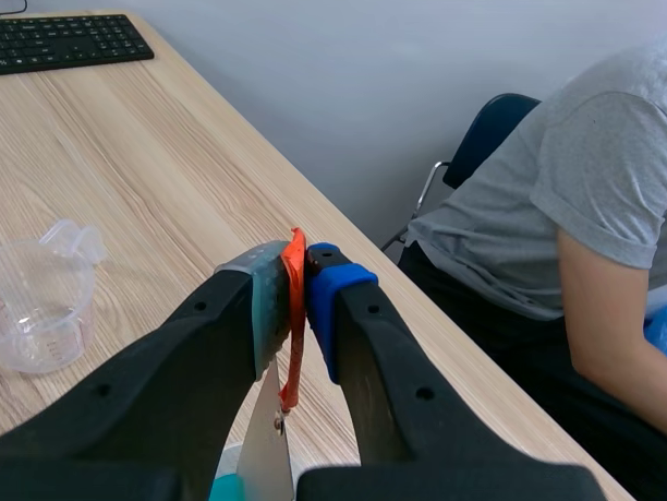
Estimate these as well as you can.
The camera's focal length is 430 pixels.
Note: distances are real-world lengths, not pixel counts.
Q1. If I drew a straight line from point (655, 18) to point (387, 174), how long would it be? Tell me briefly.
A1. Straight-line distance, point (655, 18) to point (387, 174): 0.592 m.

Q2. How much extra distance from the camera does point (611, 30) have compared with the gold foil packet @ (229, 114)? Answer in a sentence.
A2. I don't see the gold foil packet anywhere in the frame.

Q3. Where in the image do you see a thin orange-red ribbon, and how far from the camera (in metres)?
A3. (294, 319), 0.123 m

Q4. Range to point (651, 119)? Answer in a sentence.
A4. The camera's distance to point (651, 119) comes out to 0.461 m.

